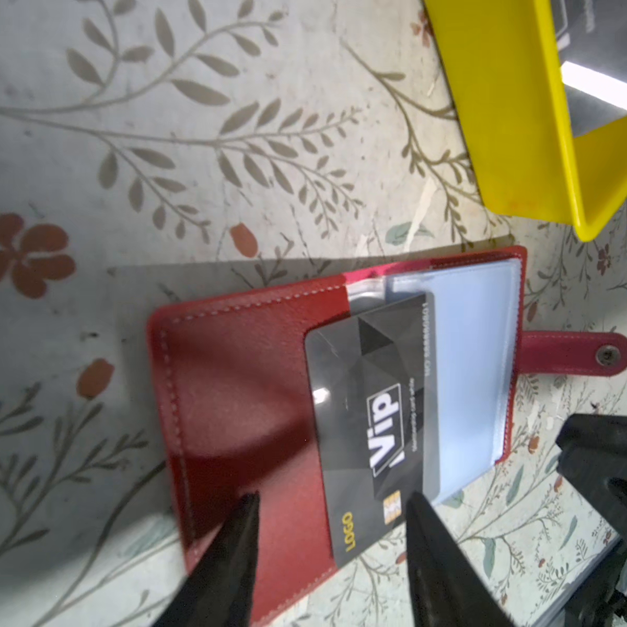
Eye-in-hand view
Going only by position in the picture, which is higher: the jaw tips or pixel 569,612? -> The jaw tips are higher in the picture.
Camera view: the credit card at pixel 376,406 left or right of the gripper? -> I'd say right.
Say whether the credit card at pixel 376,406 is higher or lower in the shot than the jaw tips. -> The credit card at pixel 376,406 is higher in the shot.
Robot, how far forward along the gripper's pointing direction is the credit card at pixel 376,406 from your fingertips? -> Around 2.7 cm forward.
